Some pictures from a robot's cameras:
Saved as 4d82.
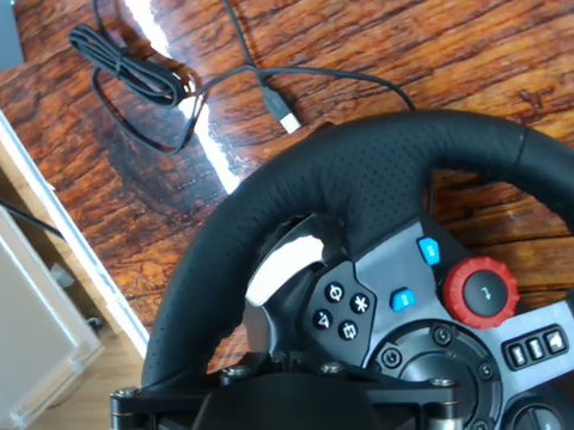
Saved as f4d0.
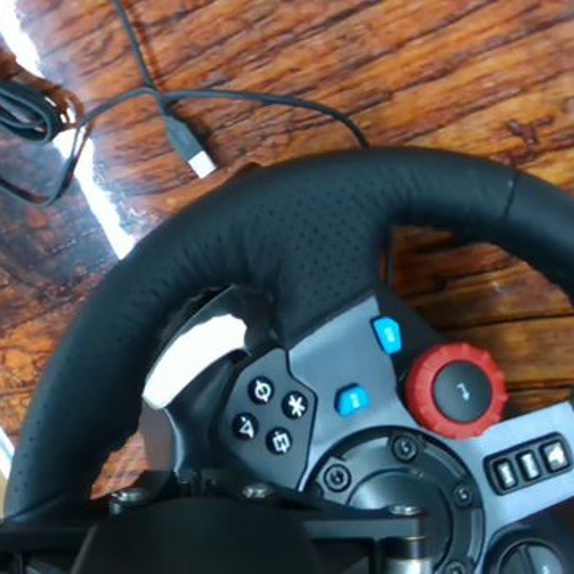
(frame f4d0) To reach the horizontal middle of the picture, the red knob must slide left.
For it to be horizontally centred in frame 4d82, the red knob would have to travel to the left.
